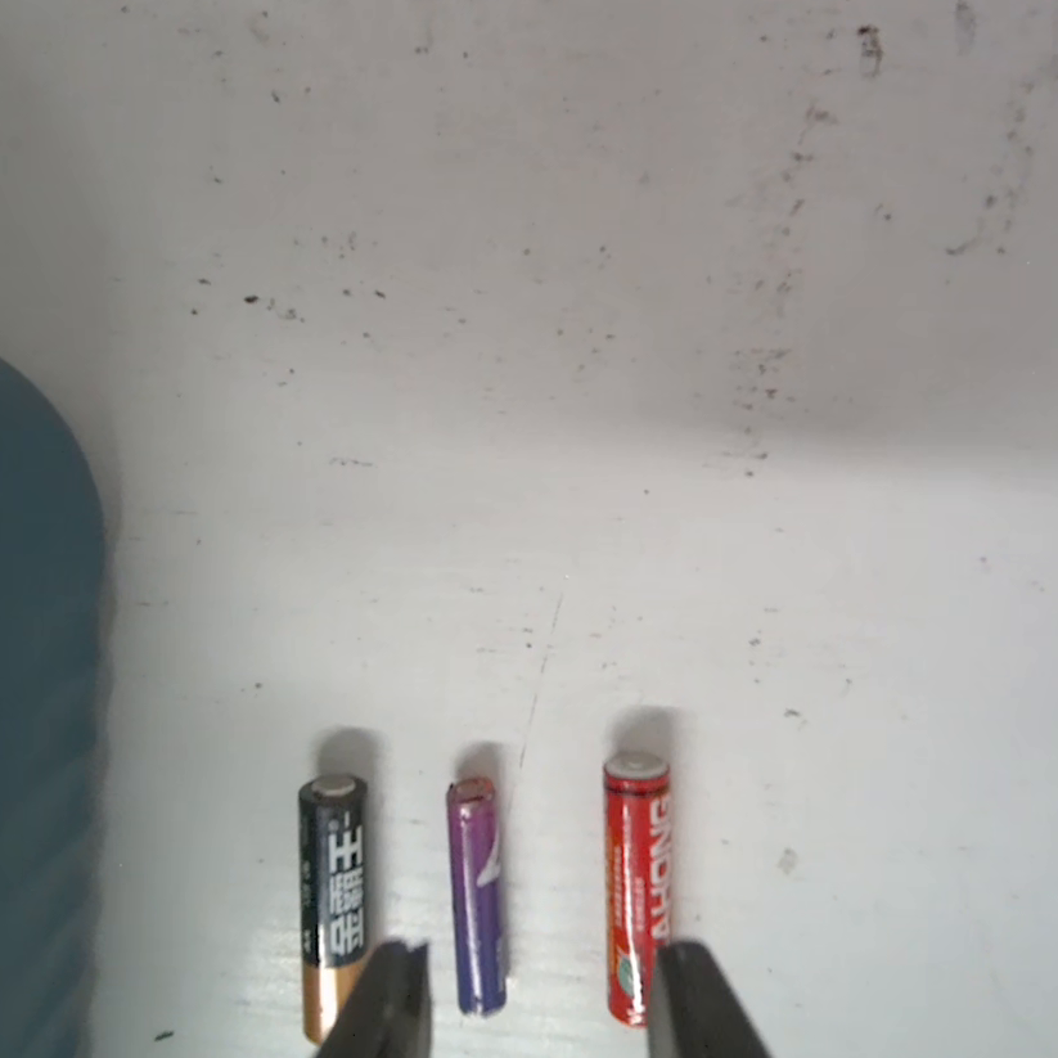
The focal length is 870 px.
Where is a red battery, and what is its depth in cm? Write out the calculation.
Position in the image: (635, 878)
Opposite edges: (636, 753), (641, 1024)
Span in pixels = sqrt((641 - 636)^2 + (1024 - 753)^2) = 271 px
Physical span: about 5.1 cm
Distance = focal length * physical span / span in pixels = 870 * 5.1 / 271 = 16.4 cm
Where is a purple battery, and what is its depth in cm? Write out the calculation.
Position in the image: (475, 891)
Opposite edges: (471, 778), (483, 1014)
Span in pixels = sqrt((483 - 471)^2 + (1014 - 778)^2) = 236 px
Physical span: about 4.5 cm
Distance = focal length * physical span / span in pixels = 870 * 4.5 / 236 = 16.6 cm
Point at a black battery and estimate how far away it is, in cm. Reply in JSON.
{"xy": [333, 891], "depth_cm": 17.1}
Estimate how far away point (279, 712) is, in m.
0.182
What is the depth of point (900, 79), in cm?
16.6
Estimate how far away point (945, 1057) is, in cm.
18.0
